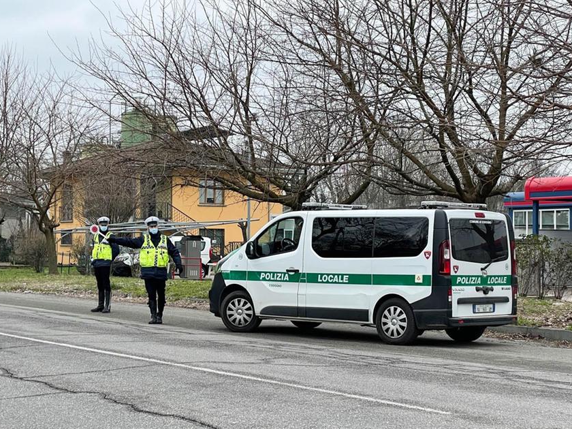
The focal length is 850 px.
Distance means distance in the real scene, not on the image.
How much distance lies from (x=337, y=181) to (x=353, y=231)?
940 centimetres

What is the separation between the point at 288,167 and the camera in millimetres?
19112

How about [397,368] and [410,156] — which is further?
[410,156]

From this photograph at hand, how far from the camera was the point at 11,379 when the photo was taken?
8426 mm

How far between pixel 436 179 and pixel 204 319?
5.48 m

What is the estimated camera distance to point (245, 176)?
62.8ft

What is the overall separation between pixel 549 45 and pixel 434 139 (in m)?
5.13

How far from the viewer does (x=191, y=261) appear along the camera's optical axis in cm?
3244

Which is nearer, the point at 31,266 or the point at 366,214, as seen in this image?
the point at 366,214

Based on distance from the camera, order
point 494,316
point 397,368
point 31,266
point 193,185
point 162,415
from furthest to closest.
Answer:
point 31,266
point 193,185
point 494,316
point 397,368
point 162,415

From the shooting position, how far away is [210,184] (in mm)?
24478

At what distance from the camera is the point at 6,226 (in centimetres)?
6369

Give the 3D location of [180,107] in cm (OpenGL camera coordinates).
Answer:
(-235, 236, -1883)

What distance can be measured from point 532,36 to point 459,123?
9.02ft

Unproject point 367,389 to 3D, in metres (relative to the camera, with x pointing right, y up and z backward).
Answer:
(0.77, -1.66, -8.10)

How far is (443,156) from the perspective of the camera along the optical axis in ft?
54.1

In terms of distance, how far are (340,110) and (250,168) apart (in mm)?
3182

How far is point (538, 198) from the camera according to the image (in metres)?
29.4

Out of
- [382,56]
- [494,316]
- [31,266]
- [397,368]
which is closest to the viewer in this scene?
[397,368]

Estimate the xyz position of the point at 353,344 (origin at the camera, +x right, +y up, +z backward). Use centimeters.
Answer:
(97, -189, -1243)

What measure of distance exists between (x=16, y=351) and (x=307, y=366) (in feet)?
12.1

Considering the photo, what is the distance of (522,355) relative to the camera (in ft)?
38.1

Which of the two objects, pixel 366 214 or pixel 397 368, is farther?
pixel 366 214
